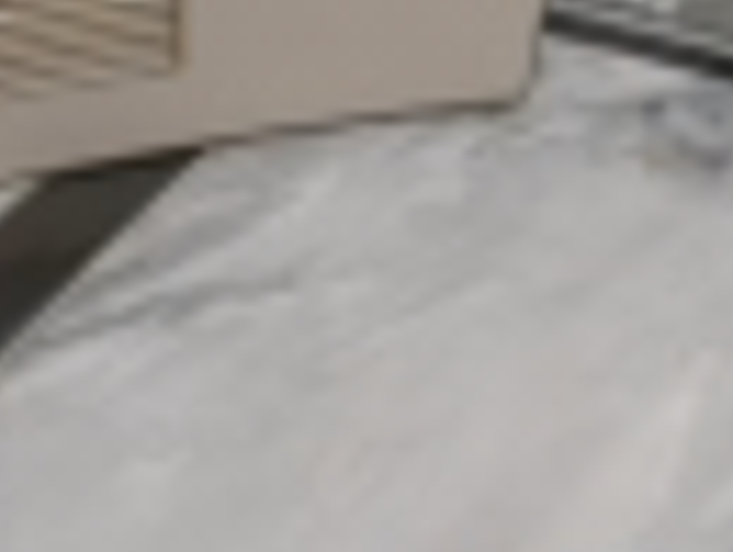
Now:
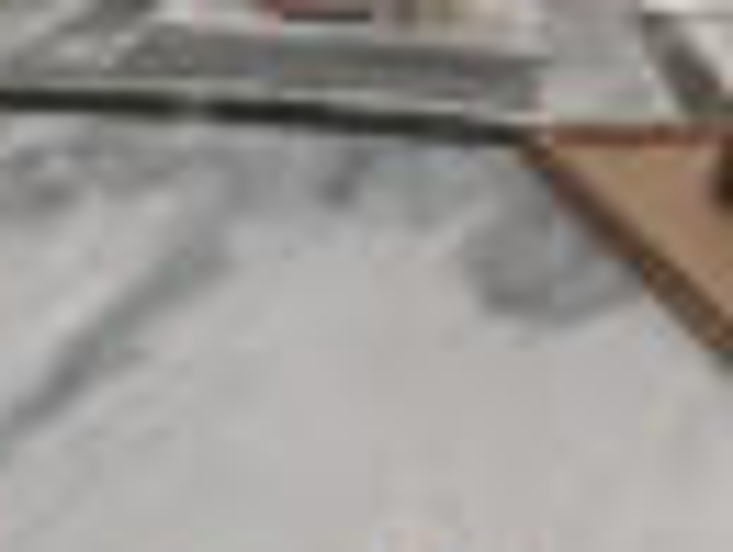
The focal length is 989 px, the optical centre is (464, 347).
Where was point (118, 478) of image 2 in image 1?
out of view
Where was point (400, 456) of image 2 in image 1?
out of view
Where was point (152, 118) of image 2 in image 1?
out of view
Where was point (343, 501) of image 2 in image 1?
out of view
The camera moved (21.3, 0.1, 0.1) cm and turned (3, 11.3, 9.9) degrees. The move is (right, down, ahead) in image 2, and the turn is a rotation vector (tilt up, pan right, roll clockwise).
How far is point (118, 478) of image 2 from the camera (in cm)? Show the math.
In image 1: out of view, so can't triangulate
Estimated depth ~ 30.5 cm
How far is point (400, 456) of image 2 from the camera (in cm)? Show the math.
In image 1: out of view, so can't triangulate
Estimated depth ~ 32.9 cm
